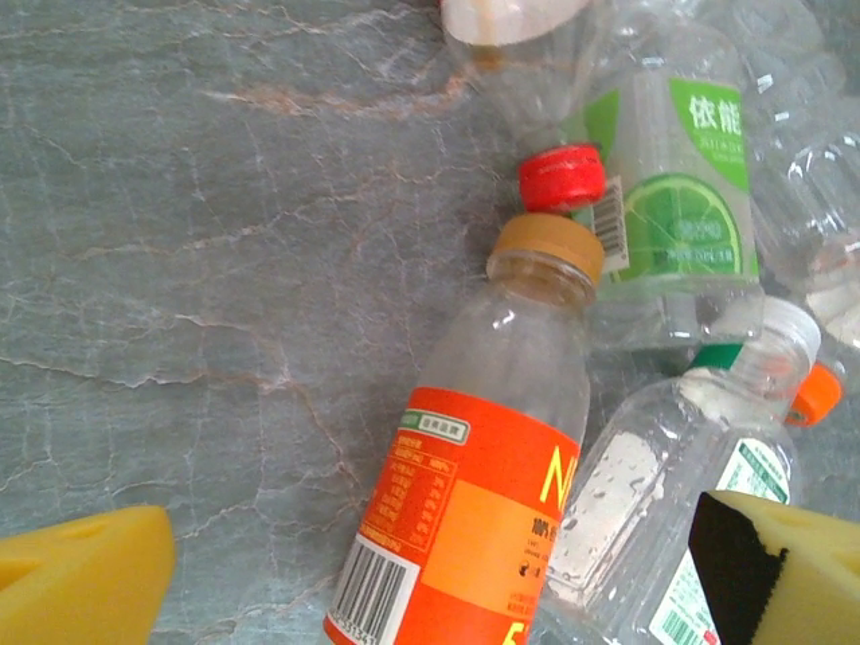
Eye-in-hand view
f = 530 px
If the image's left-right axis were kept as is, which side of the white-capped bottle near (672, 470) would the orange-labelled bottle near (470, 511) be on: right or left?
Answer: Left.
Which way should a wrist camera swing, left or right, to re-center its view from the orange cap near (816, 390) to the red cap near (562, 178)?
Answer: Left.
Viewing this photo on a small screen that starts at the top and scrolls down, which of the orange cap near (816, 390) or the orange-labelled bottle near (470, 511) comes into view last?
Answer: The orange-labelled bottle.
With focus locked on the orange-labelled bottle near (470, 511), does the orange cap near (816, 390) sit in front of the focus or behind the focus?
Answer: Behind the focus.
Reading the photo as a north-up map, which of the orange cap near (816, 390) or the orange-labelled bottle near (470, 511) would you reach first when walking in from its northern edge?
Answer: The orange cap.
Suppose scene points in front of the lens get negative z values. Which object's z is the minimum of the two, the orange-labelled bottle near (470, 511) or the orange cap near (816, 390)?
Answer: The orange cap.
